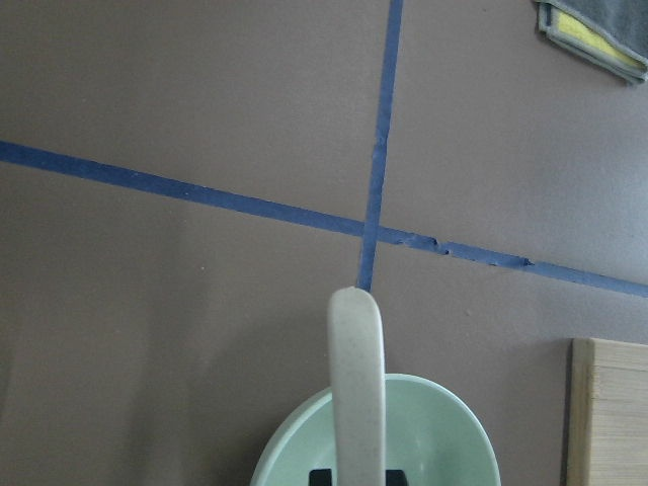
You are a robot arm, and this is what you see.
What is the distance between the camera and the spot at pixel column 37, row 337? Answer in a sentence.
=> From where the picture was taken, the spot at pixel column 37, row 337 is about 22.8 centimetres away.
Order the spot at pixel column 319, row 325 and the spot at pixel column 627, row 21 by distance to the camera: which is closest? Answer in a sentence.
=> Of the spot at pixel column 319, row 325 and the spot at pixel column 627, row 21, the camera is closer to the spot at pixel column 319, row 325.
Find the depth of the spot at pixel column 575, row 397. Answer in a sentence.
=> The camera is separated from the spot at pixel column 575, row 397 by 34.0 centimetres.
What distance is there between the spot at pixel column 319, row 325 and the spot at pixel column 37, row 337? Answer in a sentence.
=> The distance from the spot at pixel column 319, row 325 to the spot at pixel column 37, row 337 is 14.6 centimetres.
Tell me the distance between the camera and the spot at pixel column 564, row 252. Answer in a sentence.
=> The spot at pixel column 564, row 252 lies at roughly 35.8 centimetres from the camera.
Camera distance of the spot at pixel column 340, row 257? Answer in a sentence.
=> From the viewpoint of this photo, the spot at pixel column 340, row 257 is 29.0 centimetres away.
